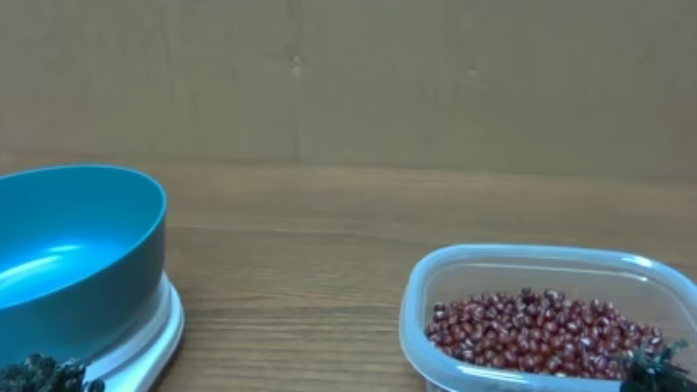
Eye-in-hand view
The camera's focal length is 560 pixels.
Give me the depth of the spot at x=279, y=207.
Approx. 55.7cm
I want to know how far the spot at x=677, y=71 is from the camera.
Approx. 54.7cm
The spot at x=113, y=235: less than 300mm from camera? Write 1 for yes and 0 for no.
0
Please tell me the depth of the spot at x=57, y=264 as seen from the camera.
Approx. 39.4cm
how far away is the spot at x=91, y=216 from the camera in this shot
Approx. 39.8cm
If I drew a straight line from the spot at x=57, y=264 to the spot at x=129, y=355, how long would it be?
Approx. 11.2cm
